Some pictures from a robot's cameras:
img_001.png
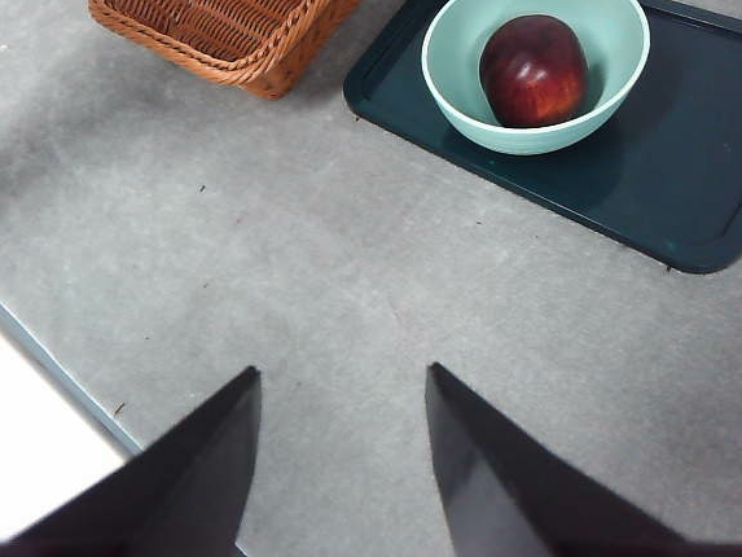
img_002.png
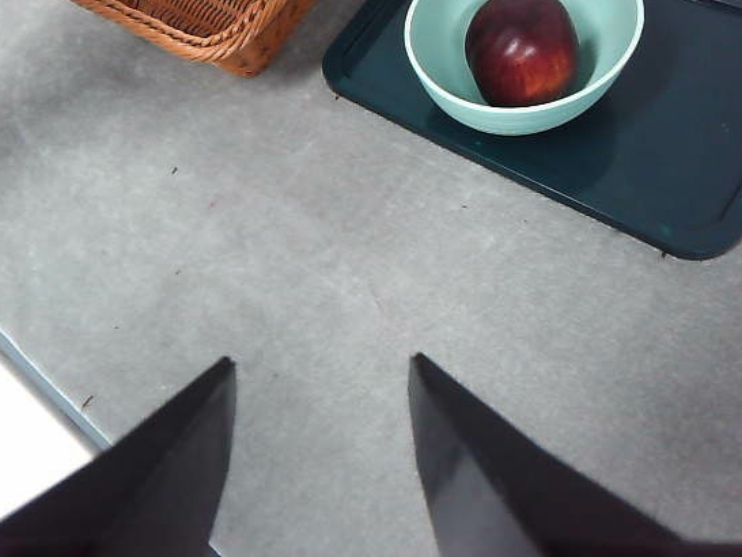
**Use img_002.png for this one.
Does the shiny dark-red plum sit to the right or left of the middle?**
Right

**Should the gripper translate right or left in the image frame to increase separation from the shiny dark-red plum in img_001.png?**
Left

